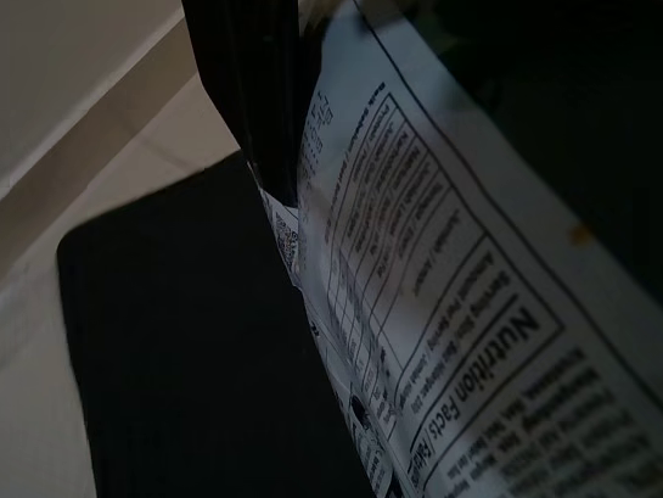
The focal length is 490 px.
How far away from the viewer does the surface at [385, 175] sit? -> 6.6 cm.
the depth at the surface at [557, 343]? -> 6.3 cm.
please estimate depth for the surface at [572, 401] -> 6.2 cm.
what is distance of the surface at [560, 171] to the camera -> 6.3 cm.
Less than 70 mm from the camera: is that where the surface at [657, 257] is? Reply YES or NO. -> YES.
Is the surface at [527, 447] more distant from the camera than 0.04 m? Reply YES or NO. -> YES.
